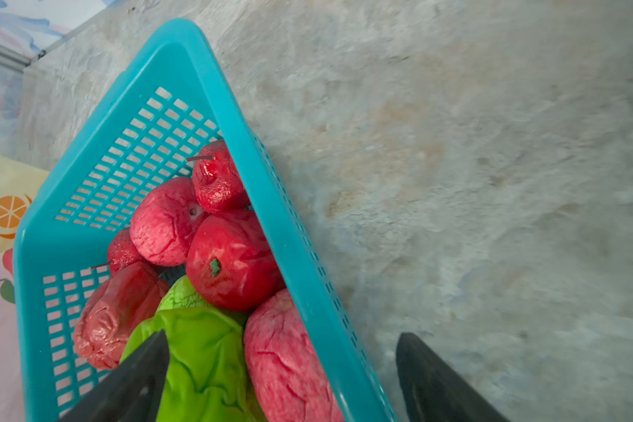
remaining TCP advance to the teal basket near (167,109): 5.5 inches
remaining TCP advance to the red fruit near (169,215): 4.2 inches
up-down alignment to the teal basket near (167,109), tool frame: Up: 2.3 inches
